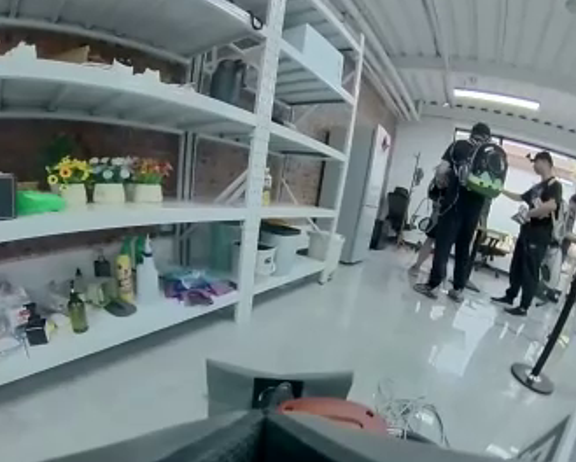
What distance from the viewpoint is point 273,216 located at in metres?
1.40

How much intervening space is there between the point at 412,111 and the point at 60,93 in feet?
16.63

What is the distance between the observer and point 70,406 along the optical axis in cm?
55.4

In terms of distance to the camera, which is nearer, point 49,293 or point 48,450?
point 48,450

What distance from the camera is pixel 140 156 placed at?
133.7cm

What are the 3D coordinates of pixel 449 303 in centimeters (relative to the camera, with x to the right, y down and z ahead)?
(145.0, 58.9, 213.6)

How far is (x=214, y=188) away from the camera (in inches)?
72.44

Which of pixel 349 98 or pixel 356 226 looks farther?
pixel 356 226

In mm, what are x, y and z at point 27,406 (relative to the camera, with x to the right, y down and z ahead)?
(-833, 516, 484)

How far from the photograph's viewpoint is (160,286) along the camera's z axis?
1179 mm

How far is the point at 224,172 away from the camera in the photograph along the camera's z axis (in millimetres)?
1898

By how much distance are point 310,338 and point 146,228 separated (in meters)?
1.11

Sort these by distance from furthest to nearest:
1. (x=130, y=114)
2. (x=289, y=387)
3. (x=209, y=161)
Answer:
(x=209, y=161), (x=130, y=114), (x=289, y=387)

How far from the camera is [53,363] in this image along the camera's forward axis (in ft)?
1.87

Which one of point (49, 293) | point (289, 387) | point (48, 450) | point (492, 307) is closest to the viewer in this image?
point (289, 387)

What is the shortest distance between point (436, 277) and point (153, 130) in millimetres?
2589

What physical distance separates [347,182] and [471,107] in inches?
145.44

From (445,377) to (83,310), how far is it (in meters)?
1.57

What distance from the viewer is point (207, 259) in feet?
5.67

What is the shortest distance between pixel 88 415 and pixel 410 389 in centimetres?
122.6

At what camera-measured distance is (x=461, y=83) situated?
139.34 inches

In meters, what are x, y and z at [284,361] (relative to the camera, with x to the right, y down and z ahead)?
(-0.008, 0.552, 1.036)

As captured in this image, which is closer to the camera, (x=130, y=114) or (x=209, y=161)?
(x=130, y=114)
